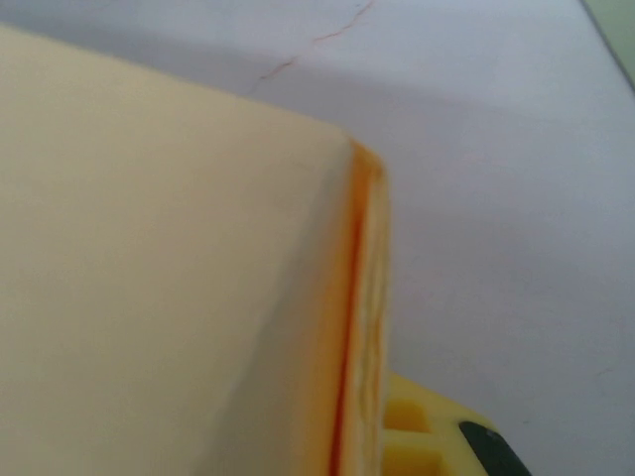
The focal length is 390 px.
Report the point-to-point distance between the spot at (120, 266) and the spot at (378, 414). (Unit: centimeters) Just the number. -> 10.6
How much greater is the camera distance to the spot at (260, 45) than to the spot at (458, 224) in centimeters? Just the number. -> 3.1
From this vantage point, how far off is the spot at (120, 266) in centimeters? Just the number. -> 13.7
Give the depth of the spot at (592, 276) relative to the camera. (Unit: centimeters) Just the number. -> 12.6
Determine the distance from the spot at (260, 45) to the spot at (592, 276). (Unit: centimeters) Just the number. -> 15.4
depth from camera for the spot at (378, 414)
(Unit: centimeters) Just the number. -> 7.1
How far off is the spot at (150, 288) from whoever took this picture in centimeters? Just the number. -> 13.3
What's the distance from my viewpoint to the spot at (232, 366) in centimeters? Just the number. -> 12.2
